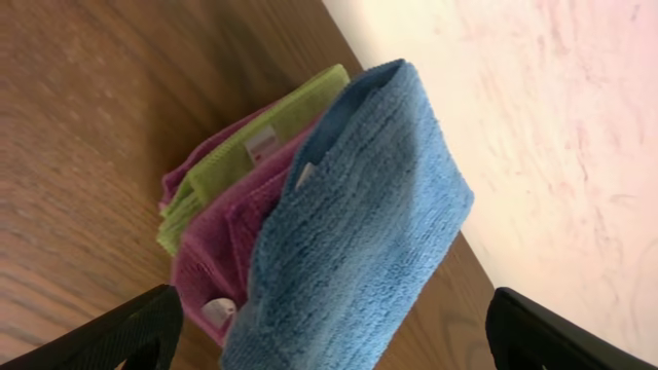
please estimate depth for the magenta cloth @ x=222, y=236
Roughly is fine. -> The camera is 166 mm from the magenta cloth @ x=222, y=236.
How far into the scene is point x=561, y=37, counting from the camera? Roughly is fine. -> It's about 257 mm away.
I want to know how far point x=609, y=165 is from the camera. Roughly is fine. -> Depth: 310 mm.
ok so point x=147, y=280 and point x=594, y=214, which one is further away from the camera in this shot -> Point x=594, y=214 is the farther one.
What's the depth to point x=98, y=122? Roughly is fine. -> The depth is 185 mm.
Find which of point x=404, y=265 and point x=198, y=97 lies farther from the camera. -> Point x=198, y=97 is the more distant one.
